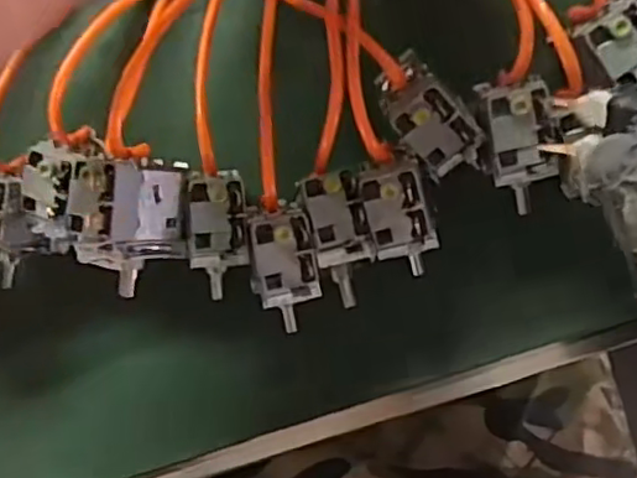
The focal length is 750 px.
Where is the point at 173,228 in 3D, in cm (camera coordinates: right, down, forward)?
(-6.1, -0.4, 30.9)

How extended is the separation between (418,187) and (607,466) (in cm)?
21.6

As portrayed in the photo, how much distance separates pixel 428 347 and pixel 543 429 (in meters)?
0.110

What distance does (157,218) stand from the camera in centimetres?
30.0

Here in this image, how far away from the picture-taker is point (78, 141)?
326 millimetres

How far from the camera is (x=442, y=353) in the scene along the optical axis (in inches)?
13.61

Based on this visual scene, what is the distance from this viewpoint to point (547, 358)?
0.418 m

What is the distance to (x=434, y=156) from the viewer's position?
0.312 meters

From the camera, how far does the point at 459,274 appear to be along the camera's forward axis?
13.81 inches

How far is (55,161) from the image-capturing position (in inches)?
12.39

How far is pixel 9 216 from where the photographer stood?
0.320 m

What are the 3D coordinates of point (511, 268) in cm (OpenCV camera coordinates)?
(8.9, 1.4, 35.6)

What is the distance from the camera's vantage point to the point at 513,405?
415 millimetres

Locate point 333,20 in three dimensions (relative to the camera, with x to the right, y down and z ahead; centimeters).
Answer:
(0.5, -8.6, 30.3)
